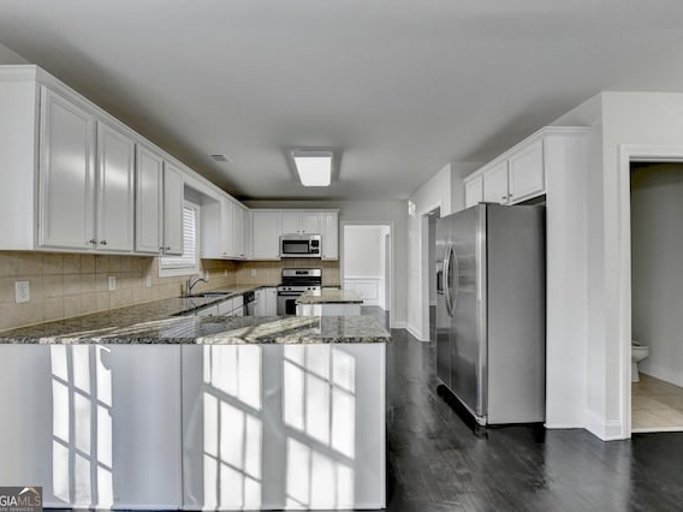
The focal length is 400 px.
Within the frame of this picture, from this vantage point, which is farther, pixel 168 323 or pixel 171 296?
pixel 171 296

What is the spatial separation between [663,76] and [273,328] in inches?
118

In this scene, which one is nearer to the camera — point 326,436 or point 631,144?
point 326,436

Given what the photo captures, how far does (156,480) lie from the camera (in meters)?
2.05

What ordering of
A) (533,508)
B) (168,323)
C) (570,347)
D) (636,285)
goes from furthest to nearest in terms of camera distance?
(636,285), (570,347), (168,323), (533,508)

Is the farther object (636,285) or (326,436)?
(636,285)

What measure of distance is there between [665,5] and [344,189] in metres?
4.80

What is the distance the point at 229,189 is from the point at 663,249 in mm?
5821

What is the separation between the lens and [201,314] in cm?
371

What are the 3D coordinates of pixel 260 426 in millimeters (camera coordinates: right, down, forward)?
(-407, 856, 2046)

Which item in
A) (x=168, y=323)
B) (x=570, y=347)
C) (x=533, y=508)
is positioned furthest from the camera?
(x=570, y=347)

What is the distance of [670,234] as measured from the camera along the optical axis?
4.04 meters

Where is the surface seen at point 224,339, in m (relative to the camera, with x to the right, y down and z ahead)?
(-0.57, 0.41, 1.99)

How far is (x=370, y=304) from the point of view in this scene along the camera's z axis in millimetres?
11397

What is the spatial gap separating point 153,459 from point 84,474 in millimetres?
344

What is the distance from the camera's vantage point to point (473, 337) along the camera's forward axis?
321cm

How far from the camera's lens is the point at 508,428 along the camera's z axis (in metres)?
3.02

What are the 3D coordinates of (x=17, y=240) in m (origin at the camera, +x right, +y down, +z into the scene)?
(-1.59, -0.07, 2.03)

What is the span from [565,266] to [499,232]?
1.80ft

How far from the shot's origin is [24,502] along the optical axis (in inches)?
80.3

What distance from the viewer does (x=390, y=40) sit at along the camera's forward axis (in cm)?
218

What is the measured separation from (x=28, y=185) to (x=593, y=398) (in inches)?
148

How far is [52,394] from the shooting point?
2.05m
